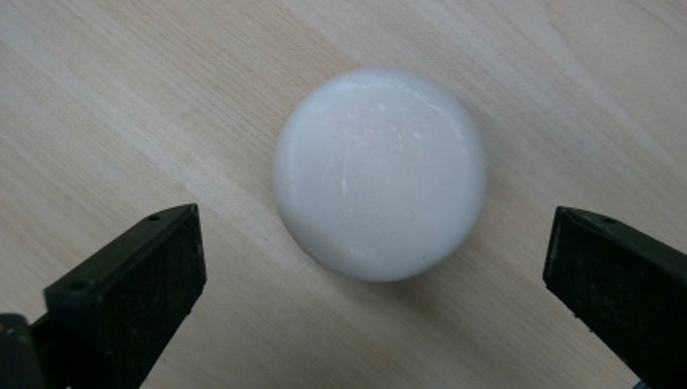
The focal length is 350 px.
Can the hand, opened 2.9cm, get around the round white soap near <379, 177>? (Y/N) N
Tell me the distance from the viewpoint to the round white soap near <379, 177>. Give it in cm. Leave out the unit. 10.0
